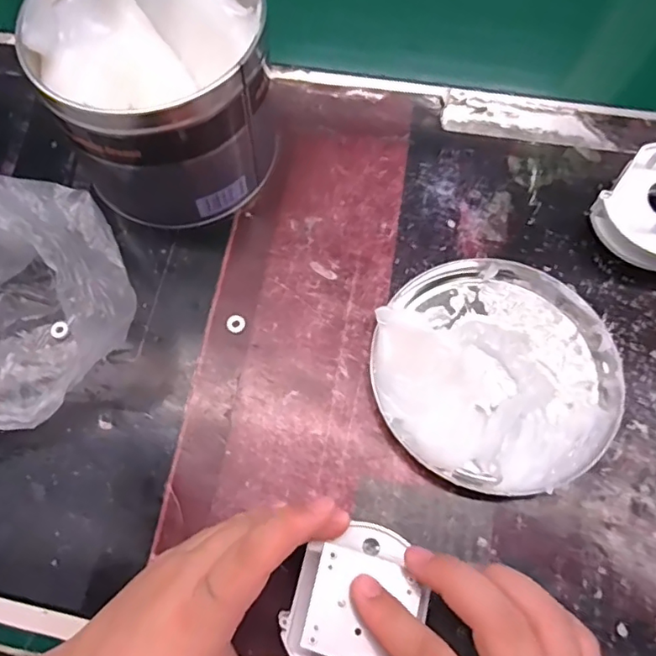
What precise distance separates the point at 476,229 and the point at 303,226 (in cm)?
10.7

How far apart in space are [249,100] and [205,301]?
0.116m

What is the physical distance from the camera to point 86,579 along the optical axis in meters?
0.265

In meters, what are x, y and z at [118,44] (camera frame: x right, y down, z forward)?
(-0.122, -0.164, 0.304)

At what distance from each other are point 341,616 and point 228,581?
55 mm

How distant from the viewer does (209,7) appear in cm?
30.7

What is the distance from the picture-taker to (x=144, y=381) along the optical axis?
0.303m

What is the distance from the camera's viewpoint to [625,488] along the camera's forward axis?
29.7 centimetres

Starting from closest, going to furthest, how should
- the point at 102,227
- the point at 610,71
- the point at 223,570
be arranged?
1. the point at 223,570
2. the point at 102,227
3. the point at 610,71

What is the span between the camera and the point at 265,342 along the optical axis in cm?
31.4

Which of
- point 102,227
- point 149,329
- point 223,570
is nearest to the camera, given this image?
point 223,570

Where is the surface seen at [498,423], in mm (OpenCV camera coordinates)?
(89, 51, 299)

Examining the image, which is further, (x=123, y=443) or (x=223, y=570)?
(x=123, y=443)

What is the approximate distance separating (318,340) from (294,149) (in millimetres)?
136

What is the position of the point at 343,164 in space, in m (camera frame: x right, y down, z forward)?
(0.008, -0.108, 0.361)

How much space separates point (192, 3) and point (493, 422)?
0.290m

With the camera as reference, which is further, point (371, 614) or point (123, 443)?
point (123, 443)

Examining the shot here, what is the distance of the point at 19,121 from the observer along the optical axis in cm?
36.3

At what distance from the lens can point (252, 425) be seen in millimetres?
297

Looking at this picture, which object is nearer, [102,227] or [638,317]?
[102,227]

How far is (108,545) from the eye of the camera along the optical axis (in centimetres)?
27.1

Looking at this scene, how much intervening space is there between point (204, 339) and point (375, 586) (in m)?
0.161

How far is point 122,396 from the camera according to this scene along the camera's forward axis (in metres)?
0.301
